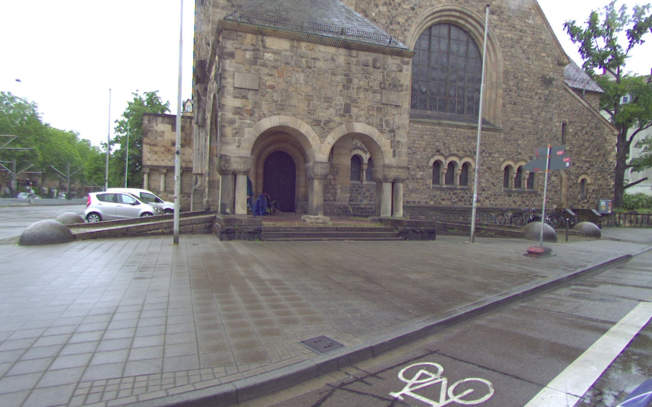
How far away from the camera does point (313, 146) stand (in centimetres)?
1407

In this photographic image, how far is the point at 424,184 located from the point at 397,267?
16.4 metres

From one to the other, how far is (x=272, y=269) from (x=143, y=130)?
74.5 ft

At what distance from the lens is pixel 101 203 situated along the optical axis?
1866 cm

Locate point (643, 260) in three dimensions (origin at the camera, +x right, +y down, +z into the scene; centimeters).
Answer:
(963, 165, 1279)

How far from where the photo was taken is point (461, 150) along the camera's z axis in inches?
979

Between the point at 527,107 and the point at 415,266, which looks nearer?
the point at 415,266

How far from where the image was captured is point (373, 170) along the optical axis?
15789mm

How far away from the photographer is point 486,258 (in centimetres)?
1027

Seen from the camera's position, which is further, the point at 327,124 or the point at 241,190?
the point at 327,124

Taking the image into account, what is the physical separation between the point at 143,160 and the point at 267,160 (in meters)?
11.4

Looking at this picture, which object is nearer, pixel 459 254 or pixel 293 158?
pixel 459 254

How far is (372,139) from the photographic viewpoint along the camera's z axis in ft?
49.4

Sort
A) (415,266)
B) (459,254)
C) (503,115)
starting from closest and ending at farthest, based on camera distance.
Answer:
(415,266) → (459,254) → (503,115)

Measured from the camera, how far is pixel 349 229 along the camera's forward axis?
43.8 feet

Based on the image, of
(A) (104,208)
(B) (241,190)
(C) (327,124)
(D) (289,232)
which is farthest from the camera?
(A) (104,208)

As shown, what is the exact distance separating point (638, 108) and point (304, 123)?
44978mm

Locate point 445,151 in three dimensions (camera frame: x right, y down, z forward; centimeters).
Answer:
(708, -296, 2445)

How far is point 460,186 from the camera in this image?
2499cm

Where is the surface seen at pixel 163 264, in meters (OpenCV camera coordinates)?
(-3.16, 1.15, 7.67)

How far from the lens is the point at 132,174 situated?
39.3 m

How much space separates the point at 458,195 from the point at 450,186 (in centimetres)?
73

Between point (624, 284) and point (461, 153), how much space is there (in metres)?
17.2
